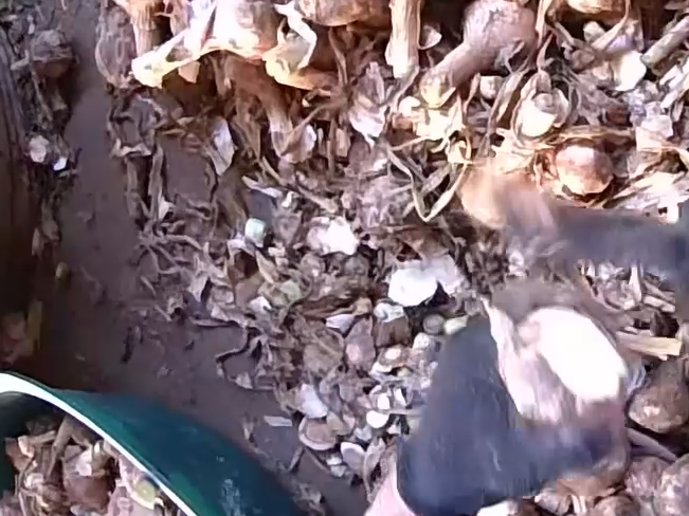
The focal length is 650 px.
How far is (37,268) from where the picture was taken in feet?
2.372

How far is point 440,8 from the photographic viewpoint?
463mm

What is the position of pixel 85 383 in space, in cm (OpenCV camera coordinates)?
(-31.0, 15.5, 71.9)

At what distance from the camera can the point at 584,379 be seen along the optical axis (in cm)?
24.7

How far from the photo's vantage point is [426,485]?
278mm

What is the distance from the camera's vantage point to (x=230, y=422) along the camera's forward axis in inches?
26.41

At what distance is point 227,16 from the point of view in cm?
44.6

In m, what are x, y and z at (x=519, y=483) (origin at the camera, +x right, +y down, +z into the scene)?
(0.065, 0.093, 0.245)

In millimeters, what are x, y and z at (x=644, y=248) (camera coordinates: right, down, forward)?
(154, -2, 312)

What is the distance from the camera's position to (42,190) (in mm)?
707

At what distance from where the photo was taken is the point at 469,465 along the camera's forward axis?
0.859ft

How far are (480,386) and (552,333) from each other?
1.49 inches

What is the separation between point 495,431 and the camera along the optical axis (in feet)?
0.840
